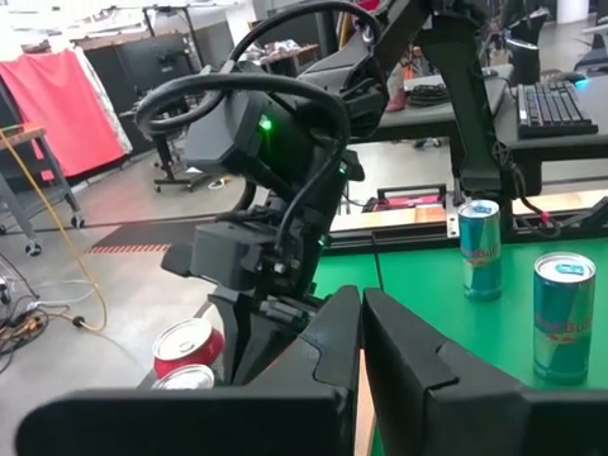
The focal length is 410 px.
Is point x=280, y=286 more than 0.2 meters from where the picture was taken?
Yep.
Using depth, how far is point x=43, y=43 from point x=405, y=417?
6.38 meters.
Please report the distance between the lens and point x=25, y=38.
5.01 meters.
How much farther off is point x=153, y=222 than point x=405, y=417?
3.62 meters.
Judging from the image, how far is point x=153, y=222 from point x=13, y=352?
1.56 meters.
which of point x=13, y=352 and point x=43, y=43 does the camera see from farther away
Point x=43, y=43.
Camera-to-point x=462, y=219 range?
0.53 meters.
